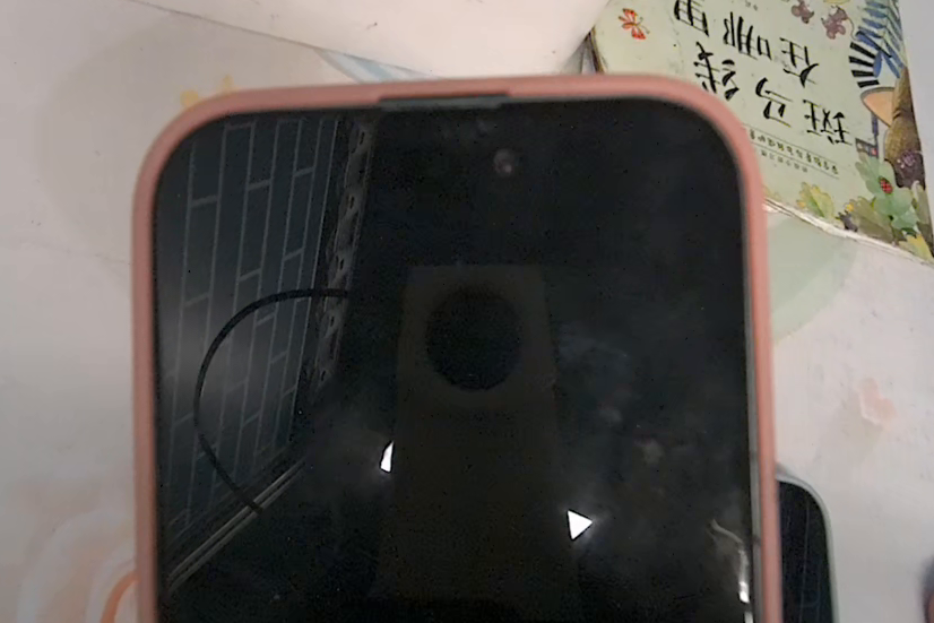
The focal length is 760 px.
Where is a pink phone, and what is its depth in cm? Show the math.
Pixel: (408, 466)
Endpoints: (138, 516), (776, 503)
Size in the image = sqrt((776 - 138)**2 + (516 - 503)**2) = 638 px
Actual size ~ 7.2 cm
Depth = focal length * actual size / size in the image = 760 * 7.2 / 638 = 8.6 cm
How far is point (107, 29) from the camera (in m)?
0.225
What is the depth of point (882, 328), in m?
0.297
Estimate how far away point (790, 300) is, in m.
0.284
